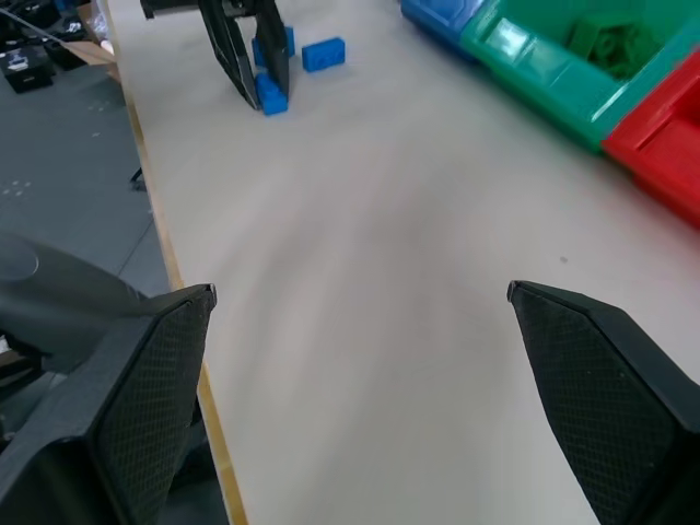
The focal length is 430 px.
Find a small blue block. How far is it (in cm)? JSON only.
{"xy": [326, 54], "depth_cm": 29.8}
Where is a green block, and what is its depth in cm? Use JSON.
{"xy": [543, 48], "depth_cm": 23.7}
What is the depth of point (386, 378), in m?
0.161
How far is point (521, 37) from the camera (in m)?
0.246
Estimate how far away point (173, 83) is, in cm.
29.1
